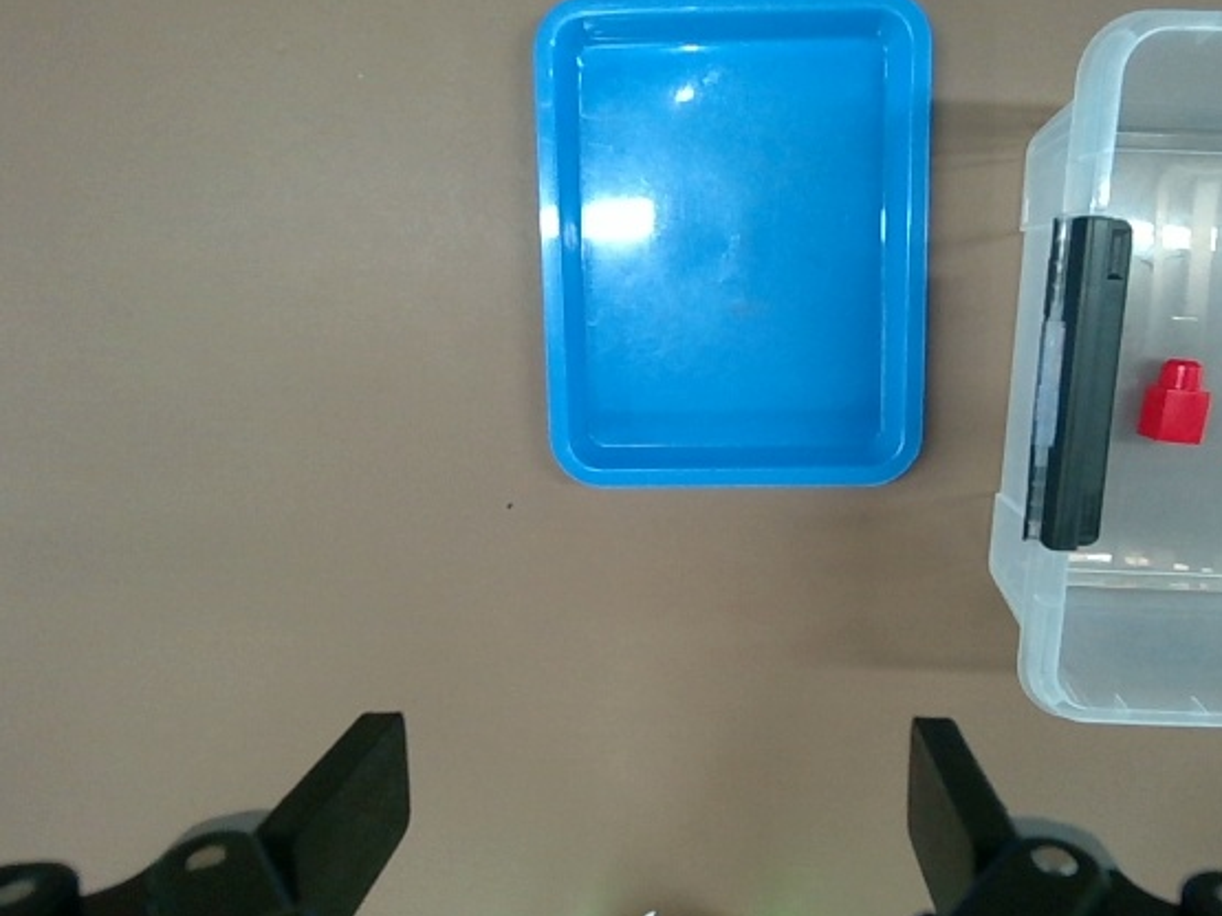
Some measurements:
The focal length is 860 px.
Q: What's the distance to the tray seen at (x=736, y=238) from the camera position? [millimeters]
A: Its depth is about 608 millimeters.
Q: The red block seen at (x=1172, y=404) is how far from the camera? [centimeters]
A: Looks like 58.3 centimeters.
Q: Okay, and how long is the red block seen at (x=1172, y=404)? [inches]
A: 2.3 inches, roughly.
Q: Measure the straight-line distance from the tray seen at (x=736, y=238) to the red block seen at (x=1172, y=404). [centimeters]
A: That's roughly 32.3 centimeters.
